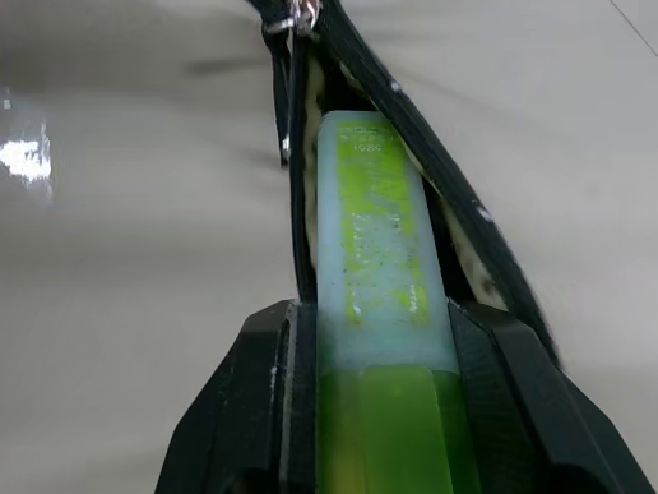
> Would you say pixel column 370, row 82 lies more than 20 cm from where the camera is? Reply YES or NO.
NO
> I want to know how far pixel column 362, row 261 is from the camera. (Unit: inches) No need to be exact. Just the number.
4
